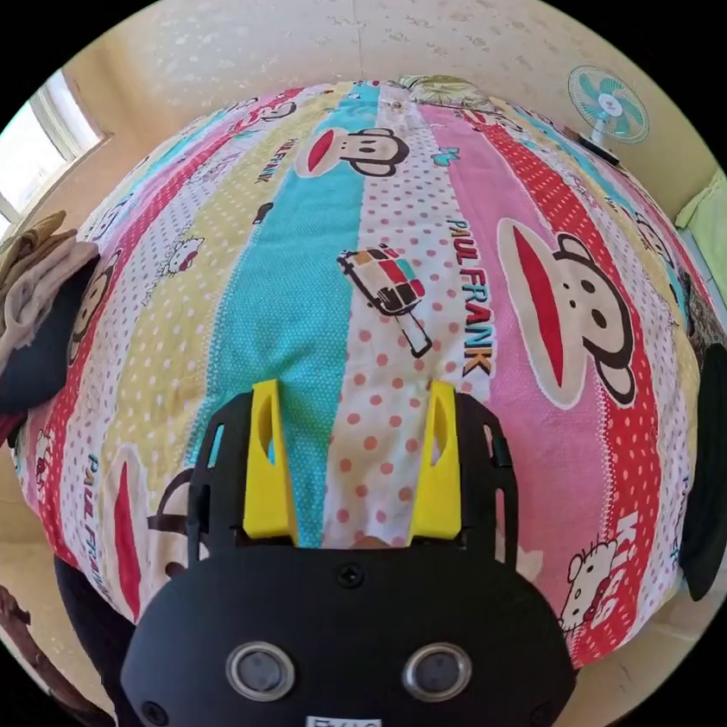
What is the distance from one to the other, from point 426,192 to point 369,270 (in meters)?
0.149

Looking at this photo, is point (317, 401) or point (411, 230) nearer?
point (317, 401)

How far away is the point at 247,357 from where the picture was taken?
0.163m

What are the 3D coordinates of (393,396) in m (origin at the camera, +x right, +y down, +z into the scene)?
(0.019, 0.021, 0.151)

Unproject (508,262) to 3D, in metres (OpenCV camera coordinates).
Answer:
(0.134, -0.095, 0.193)

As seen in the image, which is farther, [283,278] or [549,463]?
[283,278]

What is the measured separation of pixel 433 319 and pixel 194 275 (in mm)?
227

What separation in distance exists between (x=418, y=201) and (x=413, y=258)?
97mm

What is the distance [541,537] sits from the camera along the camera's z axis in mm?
106

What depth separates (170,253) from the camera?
0.719ft

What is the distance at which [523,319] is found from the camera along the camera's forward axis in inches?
6.69

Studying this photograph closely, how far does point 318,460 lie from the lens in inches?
5.29

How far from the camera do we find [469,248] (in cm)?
20.2

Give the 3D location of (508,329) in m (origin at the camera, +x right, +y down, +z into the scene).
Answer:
(0.110, -0.028, 0.168)

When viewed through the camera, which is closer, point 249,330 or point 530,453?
point 530,453

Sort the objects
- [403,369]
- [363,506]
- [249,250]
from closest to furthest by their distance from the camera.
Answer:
[363,506] < [403,369] < [249,250]

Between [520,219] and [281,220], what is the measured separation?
0.854 ft

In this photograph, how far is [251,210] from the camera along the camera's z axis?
23.8cm

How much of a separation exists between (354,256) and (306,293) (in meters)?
0.054

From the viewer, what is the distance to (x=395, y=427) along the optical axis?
0.468 feet

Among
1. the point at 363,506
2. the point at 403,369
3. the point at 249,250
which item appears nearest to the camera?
the point at 363,506

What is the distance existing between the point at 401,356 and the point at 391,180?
0.237 m

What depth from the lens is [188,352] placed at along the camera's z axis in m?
0.167
